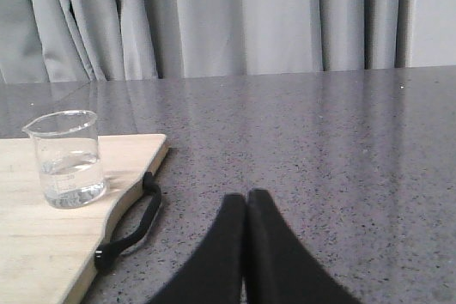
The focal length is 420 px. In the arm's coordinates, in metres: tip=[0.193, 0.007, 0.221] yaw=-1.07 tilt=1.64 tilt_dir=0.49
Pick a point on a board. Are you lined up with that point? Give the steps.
Board: pixel (32, 255)
Spot straight below the gripper: below the image
Gap right in the image ≈ -0.141 m
Gap up in the image ≈ 0.119 m
Image right, in the arm's axes = (cos(yaw), sin(yaw)) = (cos(-1.07), sin(-1.07)) = (0.480, -0.877)
Image up, in the arm's axes = (-sin(yaw), cos(yaw)) = (0.877, 0.480)
Move = gap right × image right + gap up × image up = -0.141 × (0.480, -0.877) + 0.119 × (0.877, 0.480) = (0.037, 0.181) m
Target = tip + move = (0.193, 0.007) + (0.037, 0.181) = (0.230, 0.188) m
Length of the move = √(0.037² + 0.181²) = 0.185 m
Lined up (within 0.02 m)? 0.185 ≥ 0.02, so no
